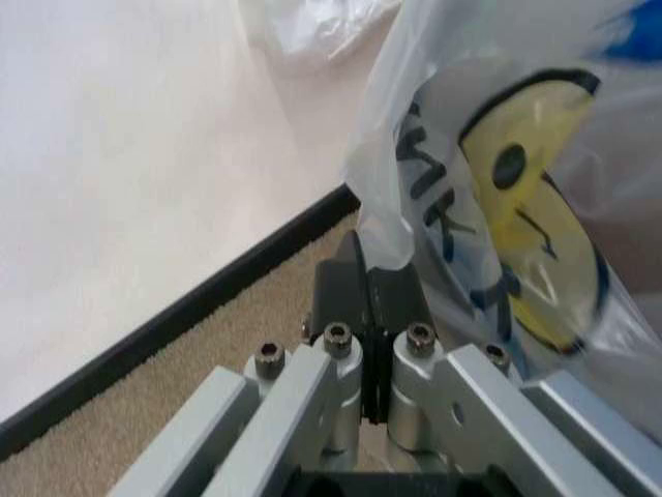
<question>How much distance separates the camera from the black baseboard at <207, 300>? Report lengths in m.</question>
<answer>~0.488m</answer>
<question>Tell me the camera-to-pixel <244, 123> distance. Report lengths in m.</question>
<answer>~0.381m</answer>
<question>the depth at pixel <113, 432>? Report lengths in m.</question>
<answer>~0.450m</answer>
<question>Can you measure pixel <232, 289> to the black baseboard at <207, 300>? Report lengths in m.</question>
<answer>~0.037m</answer>
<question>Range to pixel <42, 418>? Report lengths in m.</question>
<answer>~0.457m</answer>
